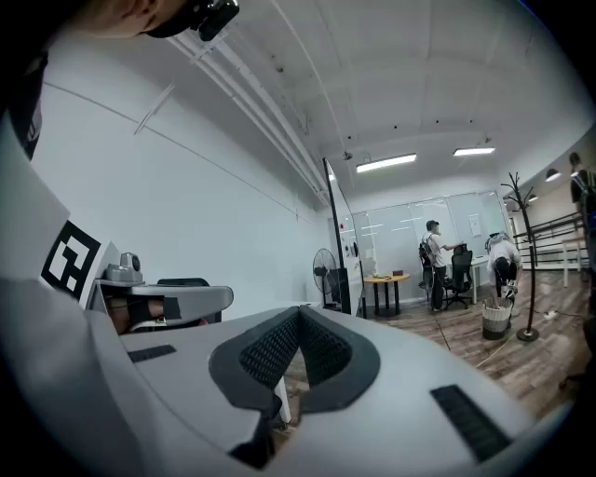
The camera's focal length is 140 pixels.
Q: what is distance of the spot at (338, 137) to the camera
Roughly is fine.
A: 2.7 m
Q: Tell me if the spot at (227, 171) is beyond 2 m from the camera. Reply YES or NO.
A: NO
Q: From the camera's point of view, which is nearer: the spot at (203, 261) or the spot at (222, 328)?
A: the spot at (222, 328)
Q: If I drew a straight line from the spot at (411, 255) to the spot at (203, 261), how long would it be? Roughly is fine.
A: 4.0 m
Q: For my depth test, please say which of the spot at (411, 255) and the spot at (204, 206) is the farther object.
A: the spot at (411, 255)
